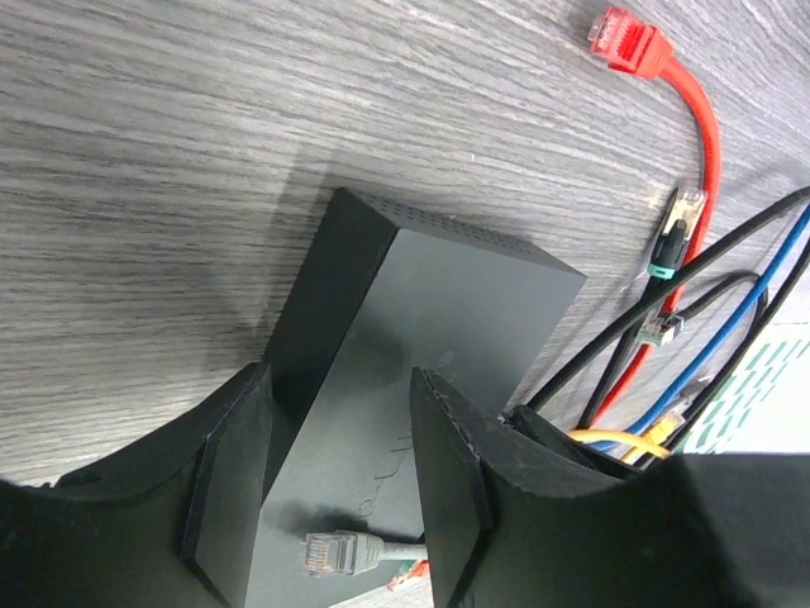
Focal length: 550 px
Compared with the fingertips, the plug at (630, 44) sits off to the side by 8.5 cm right.
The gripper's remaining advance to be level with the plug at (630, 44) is 7.7 cm.
